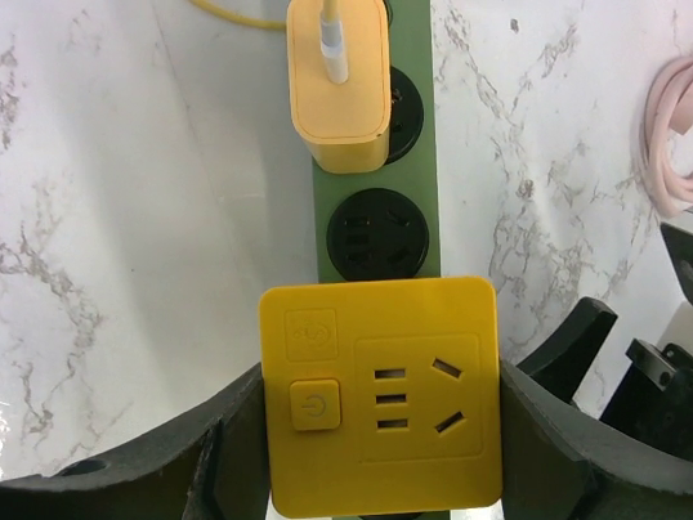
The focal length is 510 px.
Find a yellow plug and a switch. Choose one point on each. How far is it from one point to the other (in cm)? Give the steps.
Yellow plug: pixel (339, 119), depth ≈ 13.4 cm
Switch: pixel (313, 398), depth ≈ 12.1 cm
Offset across the image ≈ 7.2 cm
Depth offset = 13.4 - 12.1 = 1.3 cm
Total distance = √(offset across the image² + depth offset²) = √(7.2² + 1.3²) = 7.3 cm
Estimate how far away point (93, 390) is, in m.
0.18
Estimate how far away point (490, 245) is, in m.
0.27
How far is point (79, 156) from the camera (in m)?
0.17
